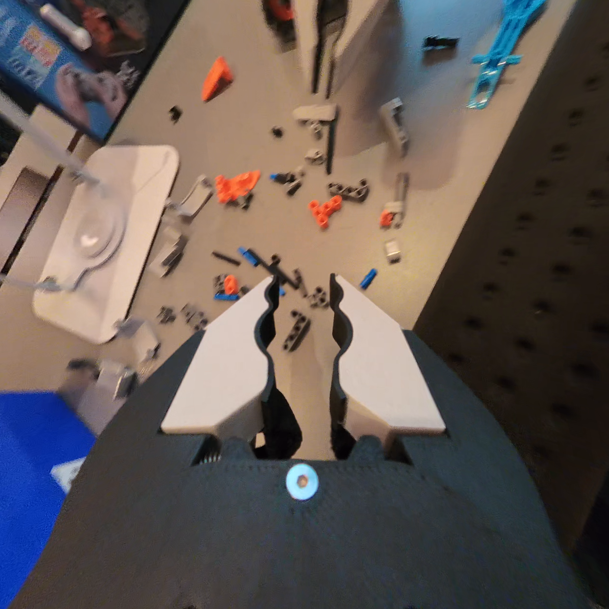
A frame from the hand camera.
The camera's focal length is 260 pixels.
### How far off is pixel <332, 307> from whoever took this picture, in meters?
0.13 meters

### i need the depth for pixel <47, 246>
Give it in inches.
13 inches

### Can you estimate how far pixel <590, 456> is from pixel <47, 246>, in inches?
21 inches

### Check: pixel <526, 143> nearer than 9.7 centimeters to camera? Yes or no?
no

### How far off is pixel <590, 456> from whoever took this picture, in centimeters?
11 centimeters

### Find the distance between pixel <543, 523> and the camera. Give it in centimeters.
5 centimeters

